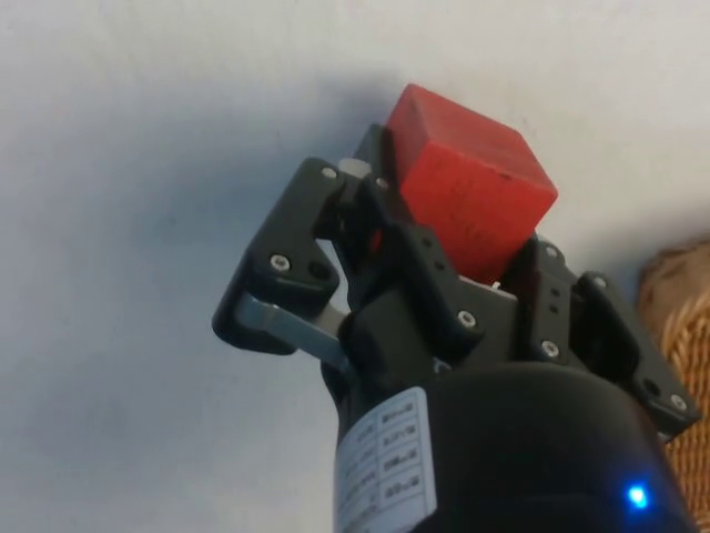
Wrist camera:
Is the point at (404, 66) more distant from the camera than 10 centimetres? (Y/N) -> Y
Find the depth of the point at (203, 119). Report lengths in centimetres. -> 27.8 centimetres
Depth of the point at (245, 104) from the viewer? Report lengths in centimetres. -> 27.6 centimetres
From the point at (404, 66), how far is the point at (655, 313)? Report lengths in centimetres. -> 16.4 centimetres
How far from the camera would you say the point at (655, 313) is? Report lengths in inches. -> 12.5 inches
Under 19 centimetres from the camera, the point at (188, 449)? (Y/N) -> N
